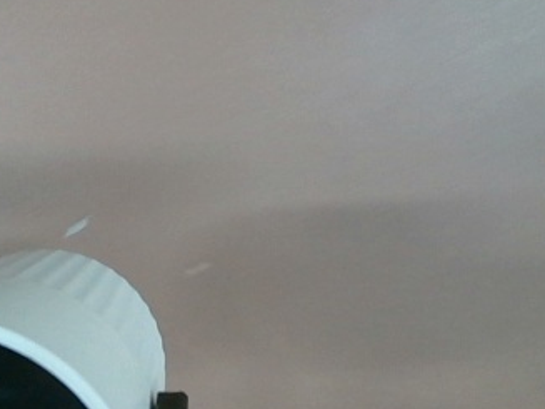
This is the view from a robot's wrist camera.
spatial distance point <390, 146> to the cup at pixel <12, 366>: 20.0cm
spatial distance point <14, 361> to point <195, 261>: 13.4cm
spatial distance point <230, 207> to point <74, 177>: 8.0cm
